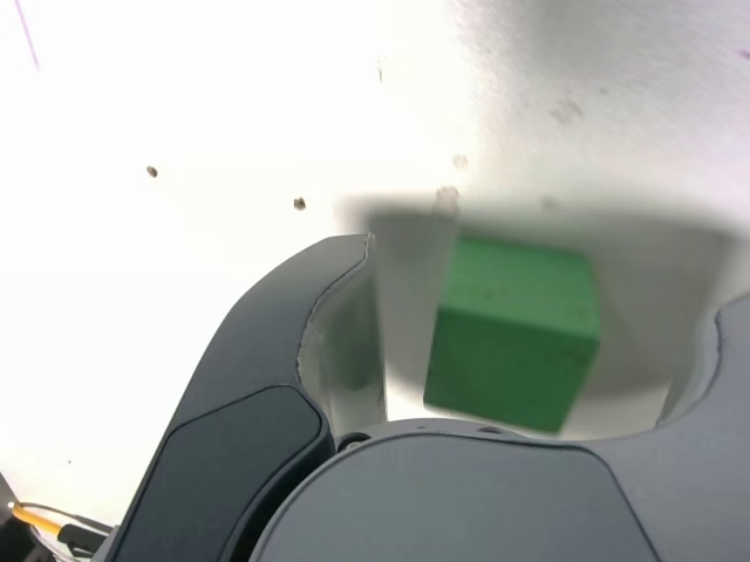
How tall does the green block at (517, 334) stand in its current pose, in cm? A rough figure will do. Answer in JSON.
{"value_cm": 4}
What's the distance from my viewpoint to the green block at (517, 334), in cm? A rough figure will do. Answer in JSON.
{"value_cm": 11}
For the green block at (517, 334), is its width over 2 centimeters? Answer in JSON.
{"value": true}
